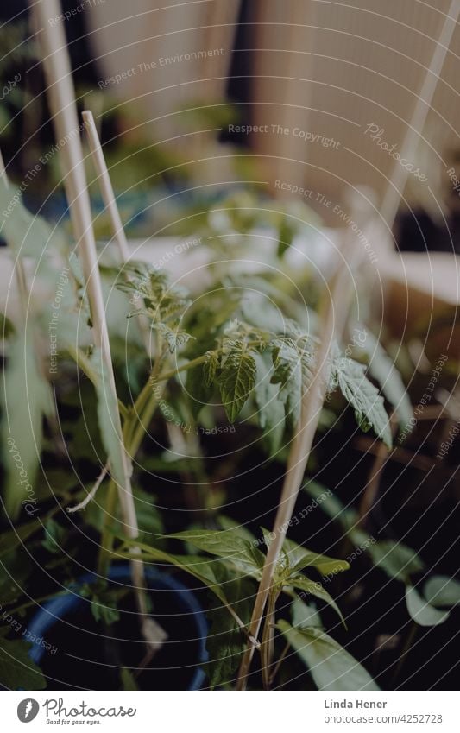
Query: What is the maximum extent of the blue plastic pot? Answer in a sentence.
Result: I'd put the blue plastic pot at 110 mm.
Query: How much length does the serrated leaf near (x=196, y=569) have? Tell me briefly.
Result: 77 mm end to end.
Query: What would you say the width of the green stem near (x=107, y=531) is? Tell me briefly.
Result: About 6 mm.
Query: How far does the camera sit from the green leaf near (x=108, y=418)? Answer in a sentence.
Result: The green leaf near (x=108, y=418) sits about 394 mm away.
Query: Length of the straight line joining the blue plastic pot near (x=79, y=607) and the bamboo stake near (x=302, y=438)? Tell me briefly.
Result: Around 205 mm.
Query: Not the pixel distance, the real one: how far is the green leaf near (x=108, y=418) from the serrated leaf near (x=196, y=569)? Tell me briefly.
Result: Around 95 mm, point to point.
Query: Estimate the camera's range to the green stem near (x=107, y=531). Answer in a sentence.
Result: The camera is 455 mm from the green stem near (x=107, y=531).
